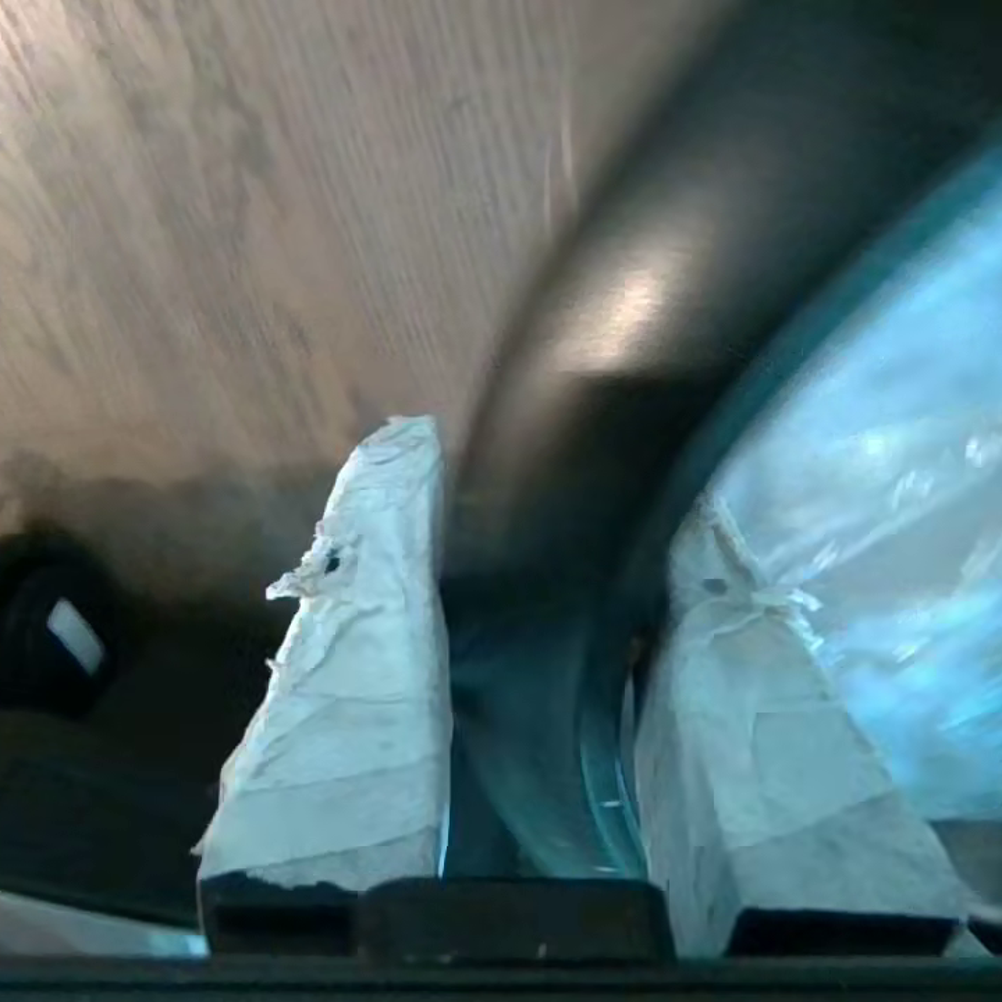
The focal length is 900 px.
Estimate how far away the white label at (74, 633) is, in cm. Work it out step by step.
Actual span ≈ 4.6 cm
Edges: (53, 609), (101, 663)
Span in the image = √((101 - 53)² + (663 - 609)²) = 72 px
Depth = focal length × actual span / span in the image = 900 × 4.6 / 72 = 57.5 cm
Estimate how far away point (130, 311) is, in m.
0.472
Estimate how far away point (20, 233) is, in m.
0.453
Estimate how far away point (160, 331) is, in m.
0.478
